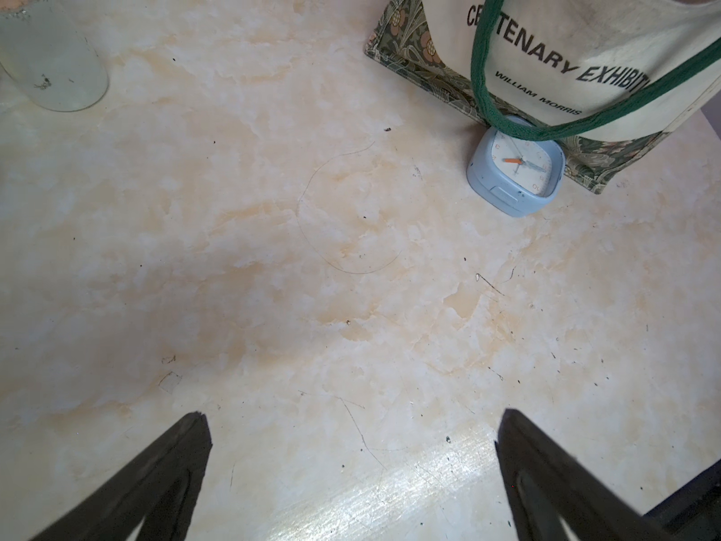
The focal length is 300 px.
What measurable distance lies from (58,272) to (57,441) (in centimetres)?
11.1

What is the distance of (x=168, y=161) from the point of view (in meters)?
0.261

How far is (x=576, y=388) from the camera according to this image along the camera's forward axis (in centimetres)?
31.1

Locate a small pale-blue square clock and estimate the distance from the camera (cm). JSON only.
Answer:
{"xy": [517, 171], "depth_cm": 33.1}

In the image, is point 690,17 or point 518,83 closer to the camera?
point 690,17

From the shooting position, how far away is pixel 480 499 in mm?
260

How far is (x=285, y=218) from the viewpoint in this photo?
27.7cm

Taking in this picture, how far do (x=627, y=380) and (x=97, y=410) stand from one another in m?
0.477

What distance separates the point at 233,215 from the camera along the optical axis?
10.44 inches

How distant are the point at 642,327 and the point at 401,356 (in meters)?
0.292

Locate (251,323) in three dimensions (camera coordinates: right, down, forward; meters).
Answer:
(-0.090, 0.041, 0.246)

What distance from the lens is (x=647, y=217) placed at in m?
0.408

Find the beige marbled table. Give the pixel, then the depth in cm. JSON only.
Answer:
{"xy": [240, 280], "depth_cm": 25.2}

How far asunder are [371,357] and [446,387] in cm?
7.3

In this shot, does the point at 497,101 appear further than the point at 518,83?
Yes

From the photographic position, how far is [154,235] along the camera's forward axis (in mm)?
244

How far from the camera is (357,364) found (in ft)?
0.855

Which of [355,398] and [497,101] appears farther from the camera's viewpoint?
[497,101]

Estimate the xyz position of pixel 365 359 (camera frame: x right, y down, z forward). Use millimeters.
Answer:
(4, 71, 263)
